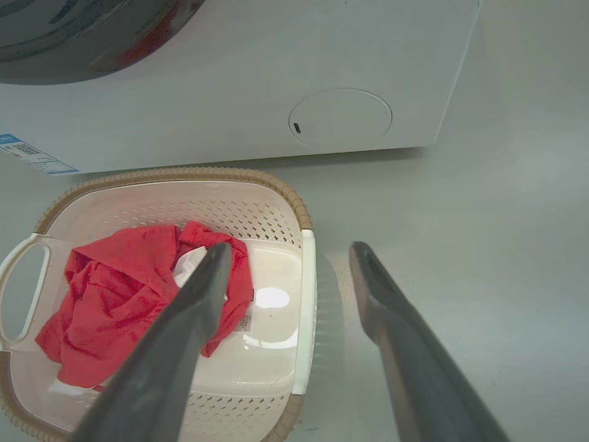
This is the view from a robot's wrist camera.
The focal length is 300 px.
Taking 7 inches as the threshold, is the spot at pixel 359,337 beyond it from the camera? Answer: yes
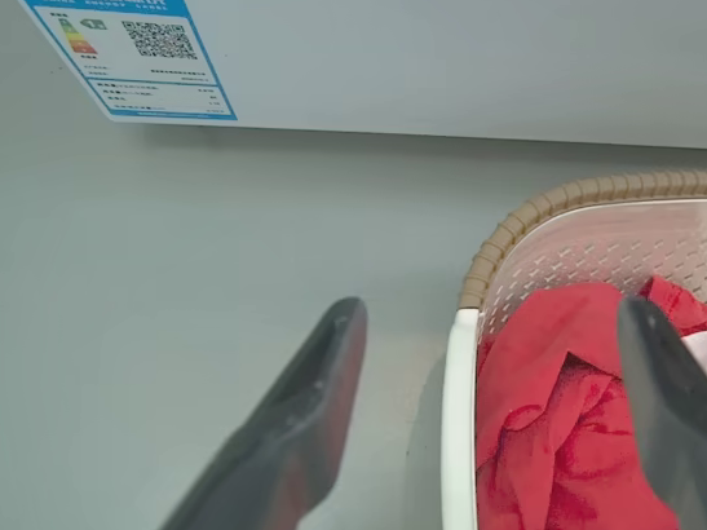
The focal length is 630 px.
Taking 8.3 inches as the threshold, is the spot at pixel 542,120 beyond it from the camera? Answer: yes
